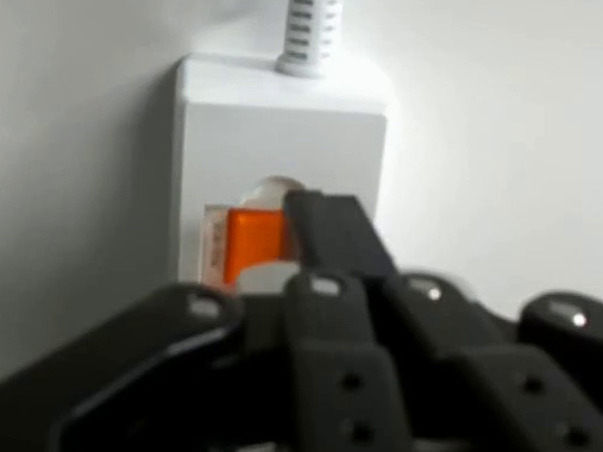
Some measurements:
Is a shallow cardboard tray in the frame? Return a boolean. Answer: false
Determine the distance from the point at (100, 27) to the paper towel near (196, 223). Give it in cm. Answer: This image doesn't seem to have a paper towel in it.
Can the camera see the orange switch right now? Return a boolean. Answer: true
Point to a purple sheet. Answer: I can't find the purple sheet in this picture.
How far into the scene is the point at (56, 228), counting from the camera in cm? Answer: roughly 23.5 cm
